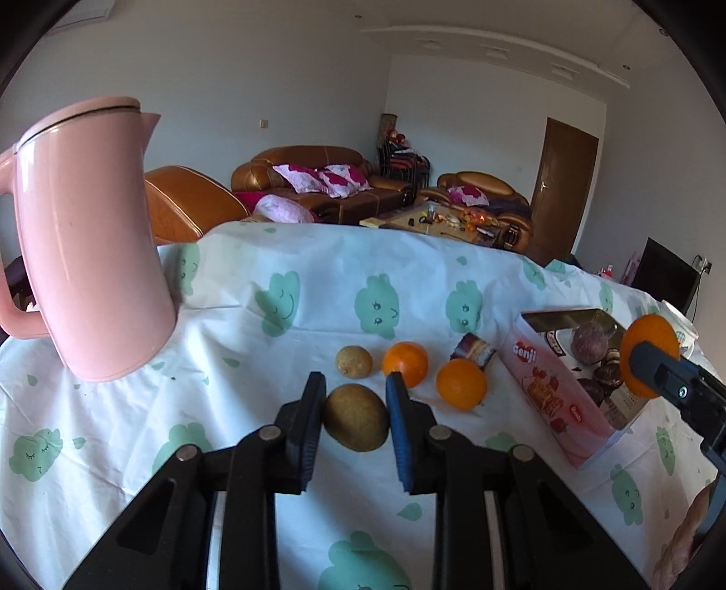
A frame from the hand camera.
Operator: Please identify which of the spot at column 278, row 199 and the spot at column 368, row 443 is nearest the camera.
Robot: The spot at column 368, row 443
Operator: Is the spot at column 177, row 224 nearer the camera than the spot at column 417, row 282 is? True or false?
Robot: False
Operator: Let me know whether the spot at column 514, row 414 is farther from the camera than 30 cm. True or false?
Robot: False
